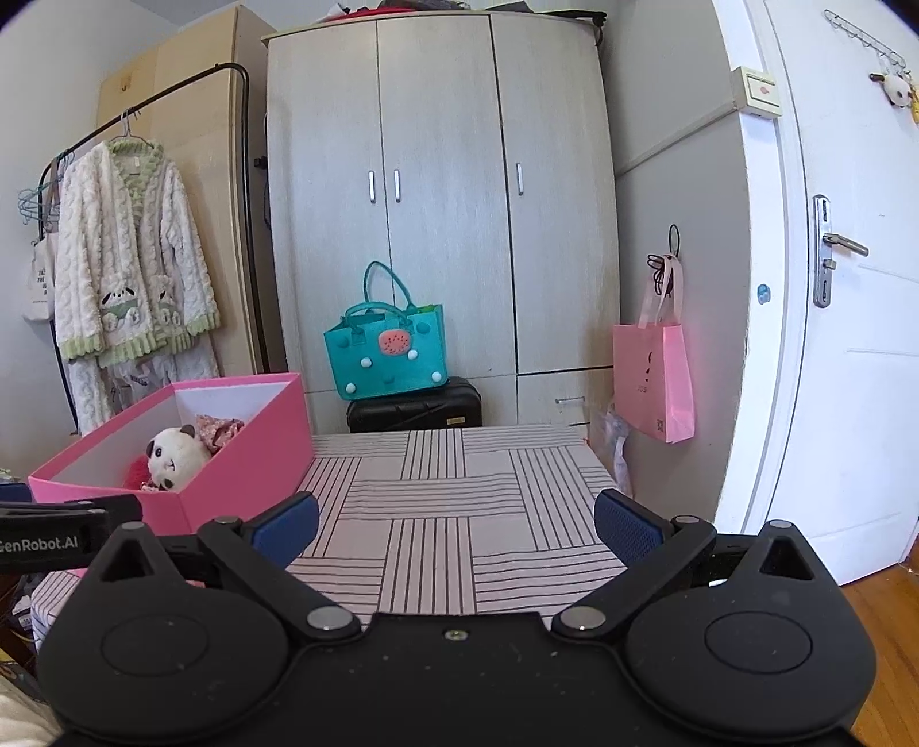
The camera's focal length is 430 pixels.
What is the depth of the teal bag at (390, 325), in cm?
109.1
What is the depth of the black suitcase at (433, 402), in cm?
113.0
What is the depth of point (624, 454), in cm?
129.6
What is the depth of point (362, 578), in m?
0.316
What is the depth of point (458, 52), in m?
0.987
